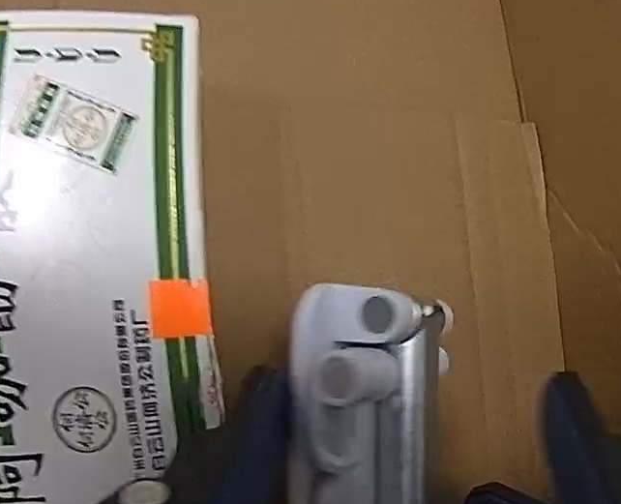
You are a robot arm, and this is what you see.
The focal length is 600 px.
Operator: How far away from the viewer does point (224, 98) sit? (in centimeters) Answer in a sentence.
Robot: From the lens, point (224, 98) is about 17.0 cm away.
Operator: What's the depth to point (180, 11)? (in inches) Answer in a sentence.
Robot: In camera coordinates, point (180, 11) has a depth of 6.6 in.
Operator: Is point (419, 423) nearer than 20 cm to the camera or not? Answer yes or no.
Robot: yes
